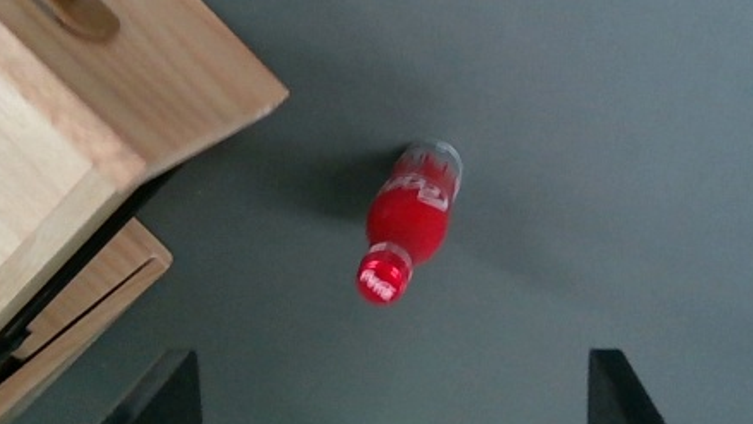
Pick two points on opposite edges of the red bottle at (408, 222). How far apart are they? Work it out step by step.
Physical size ≈ 4.9 cm
Edge pixels: (371, 210), (445, 234)
Apparent size = √((445 − 371)² + (234 − 210)²) = 78 px
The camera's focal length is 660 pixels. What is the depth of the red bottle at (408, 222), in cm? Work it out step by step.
Depth = focal length × physical size / apparent size = 660 × 4.9 / 78 = 41.5 cm
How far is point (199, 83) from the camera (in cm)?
21.3
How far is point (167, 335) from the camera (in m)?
0.617
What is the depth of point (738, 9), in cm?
47.5
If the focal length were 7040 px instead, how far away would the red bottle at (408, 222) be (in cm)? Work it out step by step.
Depth = focal length × physical size / apparent size = 7040 × 4.9 / 78 = 442.3 cm
